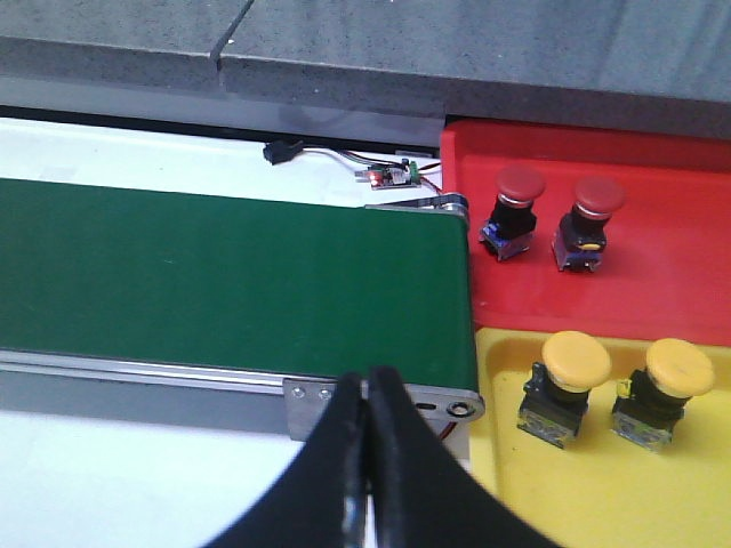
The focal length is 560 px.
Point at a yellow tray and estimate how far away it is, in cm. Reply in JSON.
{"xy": [602, 491], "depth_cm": 34.4}
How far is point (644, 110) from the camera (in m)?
0.512
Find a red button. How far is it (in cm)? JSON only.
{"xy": [521, 183], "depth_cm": 42.6}
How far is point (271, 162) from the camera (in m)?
0.568
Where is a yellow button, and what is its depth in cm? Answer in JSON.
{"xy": [577, 362], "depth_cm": 31.8}
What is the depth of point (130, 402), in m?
0.362
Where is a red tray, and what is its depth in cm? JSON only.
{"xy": [660, 284], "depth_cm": 45.7}
